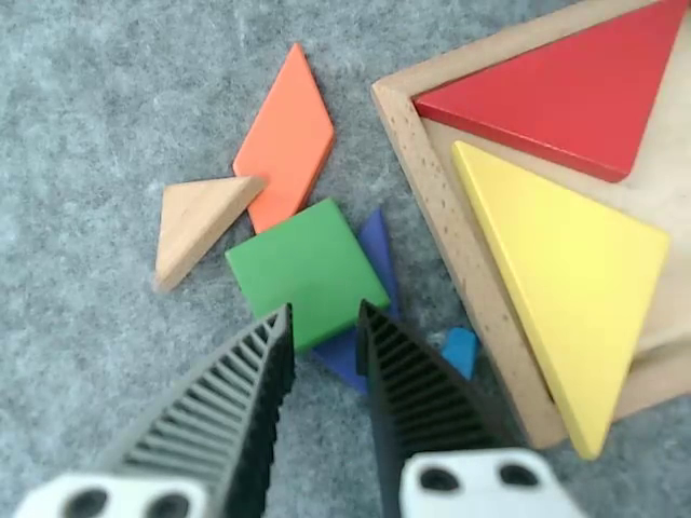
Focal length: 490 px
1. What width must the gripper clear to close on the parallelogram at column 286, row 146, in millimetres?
27 mm
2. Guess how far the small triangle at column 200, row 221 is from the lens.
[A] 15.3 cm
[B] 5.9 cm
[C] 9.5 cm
A
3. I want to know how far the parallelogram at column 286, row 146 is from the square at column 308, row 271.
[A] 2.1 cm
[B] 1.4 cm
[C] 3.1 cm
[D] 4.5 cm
D
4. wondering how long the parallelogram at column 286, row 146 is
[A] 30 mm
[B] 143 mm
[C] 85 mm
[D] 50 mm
D
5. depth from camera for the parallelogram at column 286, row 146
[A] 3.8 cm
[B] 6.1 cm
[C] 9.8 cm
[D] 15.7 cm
D
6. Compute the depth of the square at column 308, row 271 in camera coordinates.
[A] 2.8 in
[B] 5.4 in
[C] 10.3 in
B
